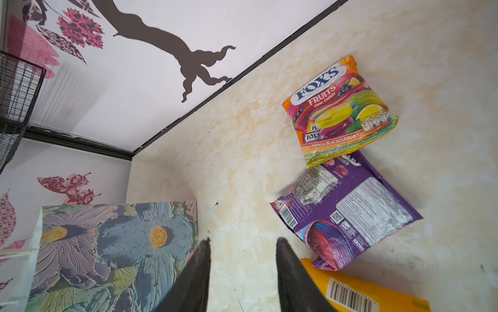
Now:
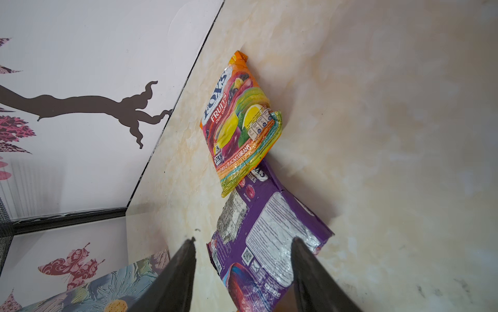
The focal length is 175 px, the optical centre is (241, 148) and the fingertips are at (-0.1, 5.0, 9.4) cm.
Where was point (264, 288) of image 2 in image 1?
[352, 242]
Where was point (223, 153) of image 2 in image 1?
[323, 133]
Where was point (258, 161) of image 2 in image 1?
[355, 149]
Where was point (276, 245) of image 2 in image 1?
[370, 214]
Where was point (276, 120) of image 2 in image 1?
[391, 122]
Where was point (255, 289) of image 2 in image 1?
[343, 241]
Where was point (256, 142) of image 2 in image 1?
[366, 134]
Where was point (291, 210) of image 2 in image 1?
[387, 193]
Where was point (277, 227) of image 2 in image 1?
[372, 201]
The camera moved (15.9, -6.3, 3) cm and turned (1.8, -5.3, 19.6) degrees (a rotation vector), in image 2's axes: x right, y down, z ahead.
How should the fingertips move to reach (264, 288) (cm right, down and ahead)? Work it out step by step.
In image 1: (352, 242)
Lens distortion: small
Corrected for the turn = (352, 242) rotated by (-1.8, 5.3, -19.6) degrees = (407, 207)
Shift in x = 407 - 264 = 143 px
Pixels from centre = 407 - 241 = 166 px
Depth = (focal length × move right - pixels from centre × move ahead) / shift = (175 × 15.9 - 166 × 3) / 143 = (2782.5 - 498) / 143 = 2284.5 / 143 = 16.0 cm
Right of the camera ≈ 2.0 cm
Down from the camera ≈ 12.1 cm
Offset = (right, down, depth) - fingertips = (2.0, 12.1, 16.0) - (-0.1, 5.0, 9.4) = (2.1, 7.1, 6.6) cm
Would closing now pinch that exact spot? no
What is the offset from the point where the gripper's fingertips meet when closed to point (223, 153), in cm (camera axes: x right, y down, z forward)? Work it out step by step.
In image 1: (323, 133)
Lens distortion: small
Corrected for the turn = (323, 133) rotated by (-1.8, 5.3, -19.6) degrees = (333, 107)
Shift in x = 333 - 223 = 110 px
Pixels from centre = 333 - 241 = 92 px
Depth = (focal length × move right - pixels from centre × move ahead) / shift = (175 × 15.9 - 92 × 3) / 110 = (2782.5 - 276) / 110 = 2506.5 / 110 = 22.8 cm
Right of the camera = (x - centre x) × depth / focal length = (223 - 241) × 22.8 / 175 = -2.3 cm
Down from the camera = (y - centre y) × depth / focal length = (153 - 148) × 22.8 / 175 = 0.7 cm
Offset = (right, down, depth) - fingertips = (-2.3, 0.7, 22.8) - (-0.1, 5.0, 9.4) = (-2.2, -4.3, 13.4) cm
Would closing now pinch that exact spot? no
